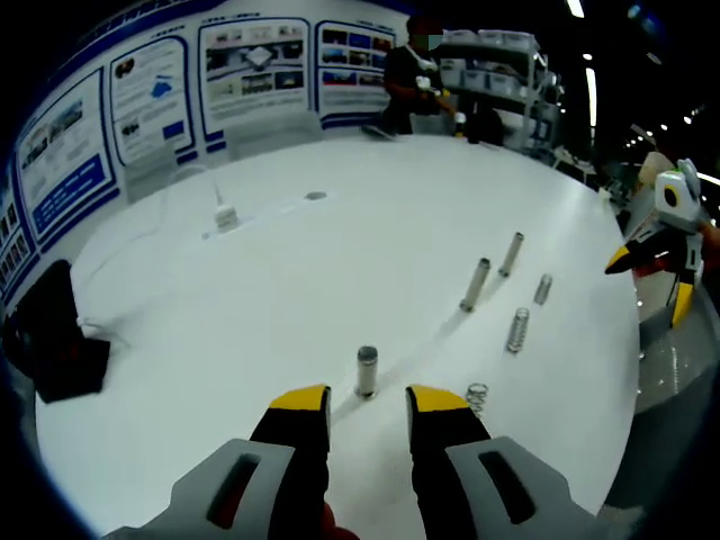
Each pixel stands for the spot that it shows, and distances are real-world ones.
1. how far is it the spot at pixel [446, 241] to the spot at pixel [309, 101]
211.4 cm
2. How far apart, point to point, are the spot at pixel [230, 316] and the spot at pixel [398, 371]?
16.7 cm
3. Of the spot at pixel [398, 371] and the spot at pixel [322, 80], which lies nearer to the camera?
the spot at pixel [398, 371]
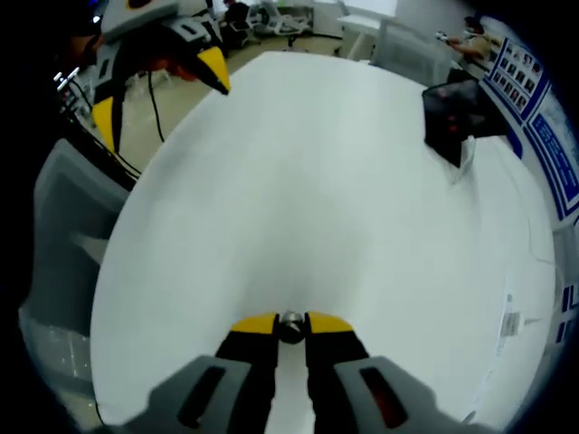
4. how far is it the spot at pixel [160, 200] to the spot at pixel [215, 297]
13.5 cm
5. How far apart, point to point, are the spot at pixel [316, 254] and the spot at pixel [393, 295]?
8.2 cm
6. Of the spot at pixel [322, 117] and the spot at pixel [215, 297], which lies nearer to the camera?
the spot at pixel [215, 297]
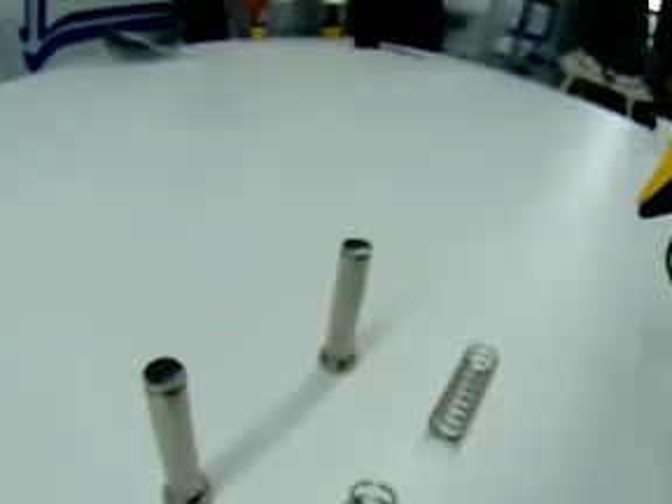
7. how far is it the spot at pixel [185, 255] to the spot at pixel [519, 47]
360.6 cm
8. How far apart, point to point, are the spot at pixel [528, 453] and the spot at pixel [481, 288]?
12.2 cm
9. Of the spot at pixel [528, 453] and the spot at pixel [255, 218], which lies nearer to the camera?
the spot at pixel [528, 453]
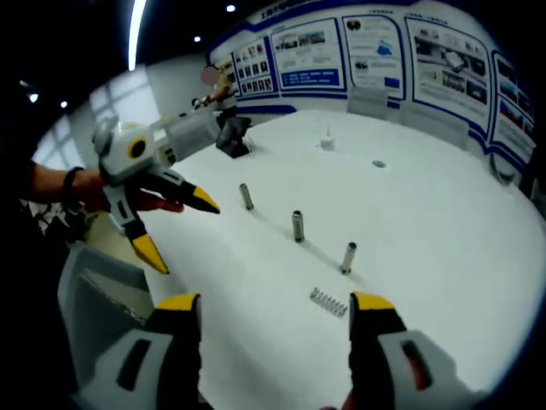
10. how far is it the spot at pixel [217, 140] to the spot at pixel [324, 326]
76.2 cm
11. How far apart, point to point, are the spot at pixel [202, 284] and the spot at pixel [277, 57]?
305.0 cm
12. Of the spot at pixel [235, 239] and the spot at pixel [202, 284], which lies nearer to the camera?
the spot at pixel [202, 284]
